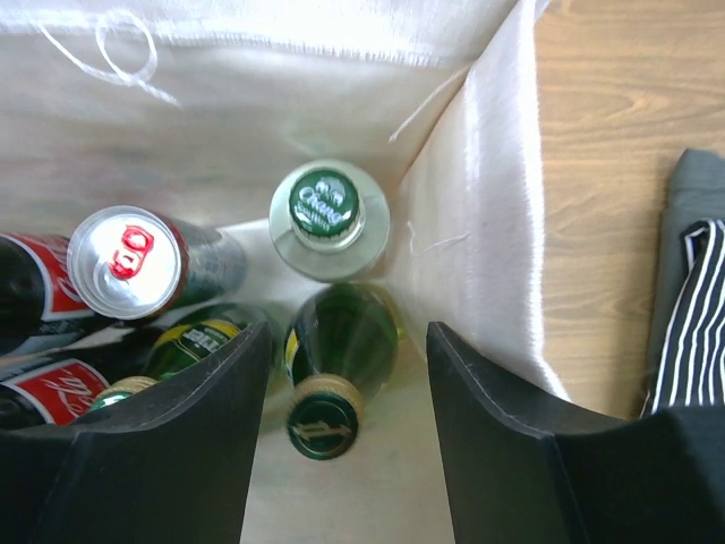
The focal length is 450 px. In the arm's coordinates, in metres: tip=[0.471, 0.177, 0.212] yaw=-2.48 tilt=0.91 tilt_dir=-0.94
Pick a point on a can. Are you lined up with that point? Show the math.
Can: at (125, 260)
Spot straight below the gripper: (349, 320)
Offset right in the image ≈ -0.102 m
Offset up in the image ≈ 0.030 m
Image right, in the arm's axes = (cos(yaw), sin(yaw)) = (cos(-2.48), sin(-2.48)) = (-0.789, -0.614)
Image up, in the arm's axes = (-sin(yaw), cos(yaw)) = (0.614, -0.789)
Move = offset right × image right + offset up × image up = -0.102 × (-0.789, -0.614) + 0.030 × (0.614, -0.789) = (0.099, 0.039) m
Goal = tip + move = (0.471, 0.177) + (0.099, 0.039) = (0.570, 0.216) m
Length of the move = √(0.099² + 0.039²) = 0.106 m
Lined up (within 0.02 m)? 0.106 ≥ 0.02, so no
